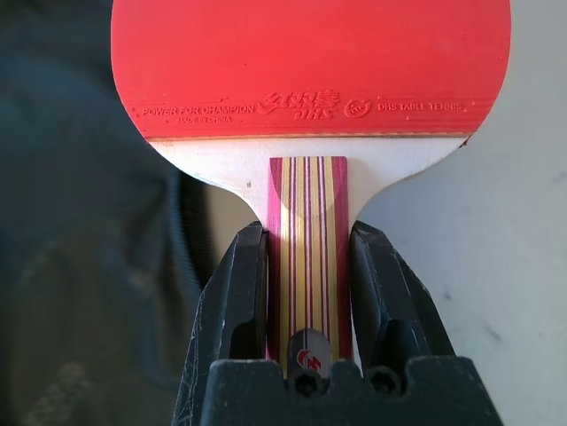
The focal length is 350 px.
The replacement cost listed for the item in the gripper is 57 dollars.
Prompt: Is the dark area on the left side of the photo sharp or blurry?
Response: Blurry

Prompt: the spot at (242,75) vs the spot at (536,238), which is further away
Answer in a sentence.
Response: Checking the spot at (242,75) against the spot at (536,238), the farther from the camera turns out to be the spot at (536,238).

Prompt: Camera distance of the spot at (235,42)? Answer in a sentence.
Response: In this image, the depth of the spot at (235,42) is roughly 12.1 centimetres.

Prompt: What's the distance between the ping-pong paddle at pixel (310,72) and the spot at (242,75)? Answer in a sentence.
Response: A string stretched from the ping-pong paddle at pixel (310,72) to the spot at (242,75) would measure 2.4 centimetres.

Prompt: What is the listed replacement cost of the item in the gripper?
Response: The listed replacement cost is 57 dollars.

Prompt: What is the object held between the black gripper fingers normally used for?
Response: It is used to hit the ball in table tennis.

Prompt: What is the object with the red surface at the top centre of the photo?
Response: A ping-pong paddle

Prompt: Camera distance of the ping-pong paddle at pixel (310,72)? Answer in a sentence.
Response: The distance between the lens and the ping-pong paddle at pixel (310,72) is 12.0 centimetres.

